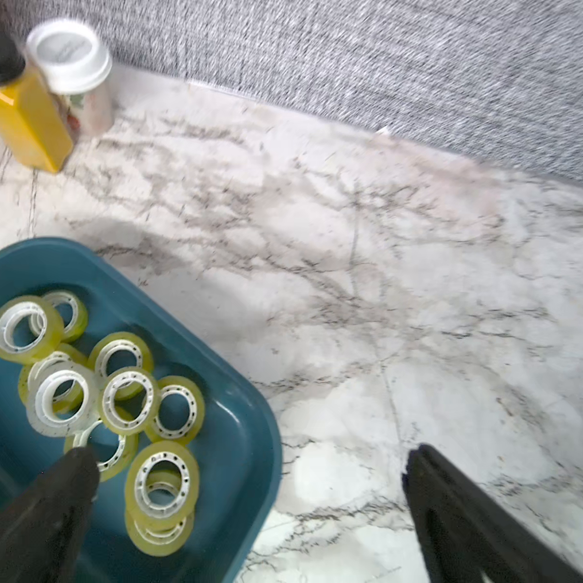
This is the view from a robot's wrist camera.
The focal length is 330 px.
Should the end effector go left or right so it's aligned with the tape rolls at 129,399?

Pretty sure it's left.

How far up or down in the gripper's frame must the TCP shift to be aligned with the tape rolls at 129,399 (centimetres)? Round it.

Go 11 cm down.

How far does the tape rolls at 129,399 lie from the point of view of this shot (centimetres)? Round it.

27 cm from the camera.

